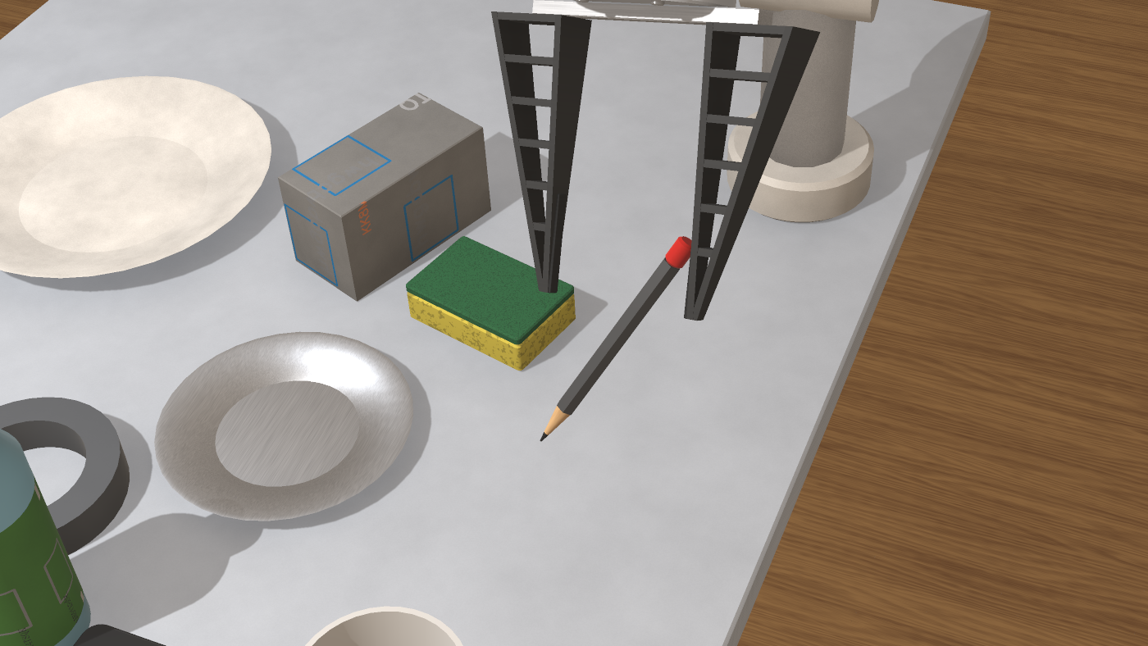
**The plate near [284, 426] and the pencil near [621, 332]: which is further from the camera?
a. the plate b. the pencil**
a

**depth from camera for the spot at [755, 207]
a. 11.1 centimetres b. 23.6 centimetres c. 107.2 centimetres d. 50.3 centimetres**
c

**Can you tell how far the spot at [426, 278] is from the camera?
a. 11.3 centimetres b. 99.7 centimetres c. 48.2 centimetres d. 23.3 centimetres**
b

